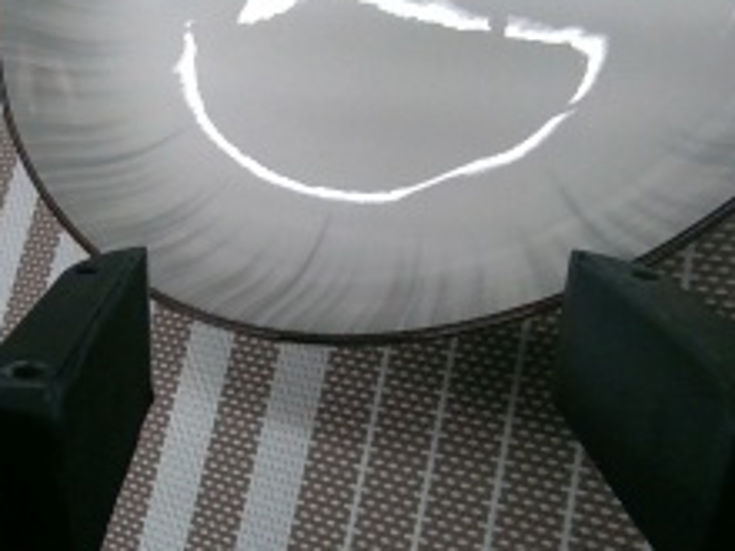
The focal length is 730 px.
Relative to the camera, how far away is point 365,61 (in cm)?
15.8

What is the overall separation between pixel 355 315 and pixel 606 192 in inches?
1.90

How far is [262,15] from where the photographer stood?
168mm

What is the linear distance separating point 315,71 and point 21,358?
0.363 feet

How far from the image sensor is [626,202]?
125mm

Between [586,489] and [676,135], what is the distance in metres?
0.06

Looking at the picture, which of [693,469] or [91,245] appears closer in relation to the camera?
[693,469]

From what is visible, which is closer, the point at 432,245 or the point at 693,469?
the point at 693,469

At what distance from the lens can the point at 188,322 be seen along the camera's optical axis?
0.536ft

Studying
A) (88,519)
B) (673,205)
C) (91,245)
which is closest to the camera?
(88,519)

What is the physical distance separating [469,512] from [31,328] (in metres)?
0.09

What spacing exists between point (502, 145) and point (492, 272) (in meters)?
0.03

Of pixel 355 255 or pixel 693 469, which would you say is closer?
pixel 693 469

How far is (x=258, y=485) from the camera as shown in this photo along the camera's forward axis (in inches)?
5.95

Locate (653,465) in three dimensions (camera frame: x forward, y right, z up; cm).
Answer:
(7.9, 2.9, -2.0)

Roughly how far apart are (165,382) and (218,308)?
0.145 ft

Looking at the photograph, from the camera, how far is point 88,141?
155 mm

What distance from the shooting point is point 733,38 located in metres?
0.13

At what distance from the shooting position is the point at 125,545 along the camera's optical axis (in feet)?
0.52

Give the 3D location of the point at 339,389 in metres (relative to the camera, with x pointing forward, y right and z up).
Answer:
(0.150, -0.006, -0.023)

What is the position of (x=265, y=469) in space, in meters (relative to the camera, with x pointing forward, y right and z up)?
(0.151, -0.021, -0.040)

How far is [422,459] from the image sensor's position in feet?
0.47

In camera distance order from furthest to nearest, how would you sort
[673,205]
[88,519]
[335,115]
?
[335,115]
[673,205]
[88,519]
